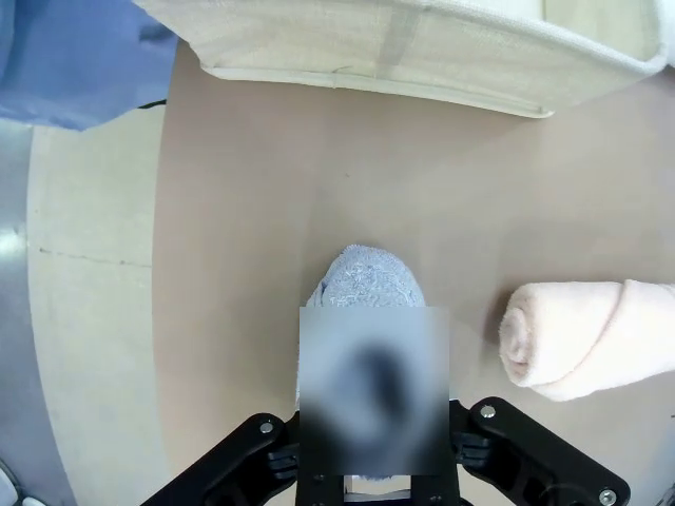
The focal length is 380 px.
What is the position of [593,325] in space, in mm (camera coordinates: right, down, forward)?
(176, 46, 218)

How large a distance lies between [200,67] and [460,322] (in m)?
0.285

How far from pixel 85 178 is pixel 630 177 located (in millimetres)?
1483

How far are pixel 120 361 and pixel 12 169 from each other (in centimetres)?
94.6

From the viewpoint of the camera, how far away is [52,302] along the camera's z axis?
122.2 cm

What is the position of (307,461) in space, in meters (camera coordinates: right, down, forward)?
(-0.008, 0.054, 0.092)

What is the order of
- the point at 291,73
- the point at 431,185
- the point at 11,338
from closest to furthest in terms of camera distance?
the point at 291,73 < the point at 431,185 < the point at 11,338

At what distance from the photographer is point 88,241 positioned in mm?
1182

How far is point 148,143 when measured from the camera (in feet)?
3.710

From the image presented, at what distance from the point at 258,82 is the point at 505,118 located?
0.624 ft

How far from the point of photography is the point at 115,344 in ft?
4.050

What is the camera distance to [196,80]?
0.258m

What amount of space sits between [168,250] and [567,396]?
322mm

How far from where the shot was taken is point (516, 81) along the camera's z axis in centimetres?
19.3

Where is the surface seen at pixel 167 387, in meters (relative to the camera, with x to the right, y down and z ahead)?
(-0.149, 0.114, 0.302)

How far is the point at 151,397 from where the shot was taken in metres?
1.261

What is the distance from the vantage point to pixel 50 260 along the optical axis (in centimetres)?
119.8

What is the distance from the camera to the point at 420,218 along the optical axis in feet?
0.909

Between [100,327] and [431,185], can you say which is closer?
[431,185]

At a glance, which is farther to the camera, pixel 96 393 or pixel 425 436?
pixel 96 393

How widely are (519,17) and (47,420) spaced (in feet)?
6.782

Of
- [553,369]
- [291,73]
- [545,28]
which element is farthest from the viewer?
[291,73]

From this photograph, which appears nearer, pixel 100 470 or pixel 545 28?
pixel 545 28
